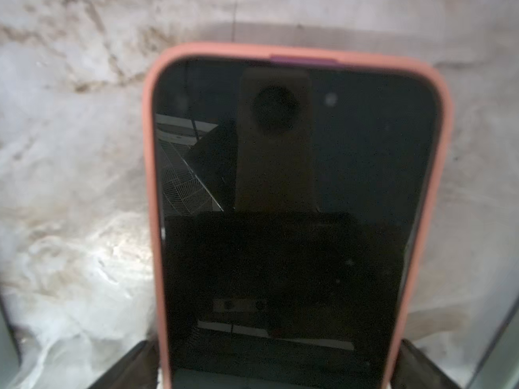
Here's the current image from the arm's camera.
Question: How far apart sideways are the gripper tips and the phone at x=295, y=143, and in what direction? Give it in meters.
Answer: 0.004 right

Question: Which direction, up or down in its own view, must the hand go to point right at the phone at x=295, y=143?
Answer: up

